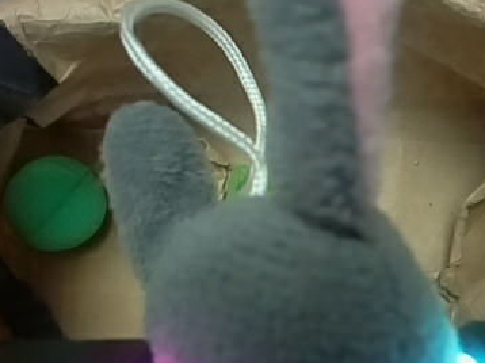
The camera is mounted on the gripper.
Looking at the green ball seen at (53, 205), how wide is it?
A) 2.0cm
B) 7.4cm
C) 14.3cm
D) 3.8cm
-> D
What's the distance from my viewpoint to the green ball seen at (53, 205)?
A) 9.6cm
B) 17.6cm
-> B
